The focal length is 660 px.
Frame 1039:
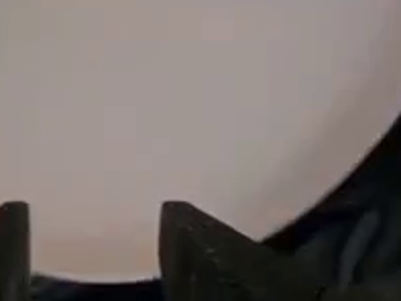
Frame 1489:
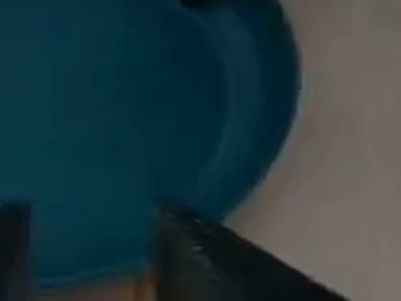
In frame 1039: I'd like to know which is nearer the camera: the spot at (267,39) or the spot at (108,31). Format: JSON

{"answer": "spot at (108,31)"}

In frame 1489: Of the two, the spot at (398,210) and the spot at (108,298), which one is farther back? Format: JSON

{"answer": "spot at (398,210)"}

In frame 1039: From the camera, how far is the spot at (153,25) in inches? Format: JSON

{"answer_in": 8}

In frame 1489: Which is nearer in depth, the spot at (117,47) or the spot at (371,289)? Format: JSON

{"answer": "spot at (371,289)"}

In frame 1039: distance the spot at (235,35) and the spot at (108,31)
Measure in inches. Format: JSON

{"answer_in": 2}

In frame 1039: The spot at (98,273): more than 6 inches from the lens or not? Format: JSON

{"answer": true}

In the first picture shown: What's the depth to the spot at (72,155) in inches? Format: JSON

{"answer_in": 9}

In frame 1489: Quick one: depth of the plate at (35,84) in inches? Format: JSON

{"answer_in": 11}

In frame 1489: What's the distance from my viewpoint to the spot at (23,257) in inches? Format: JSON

{"answer_in": 3}

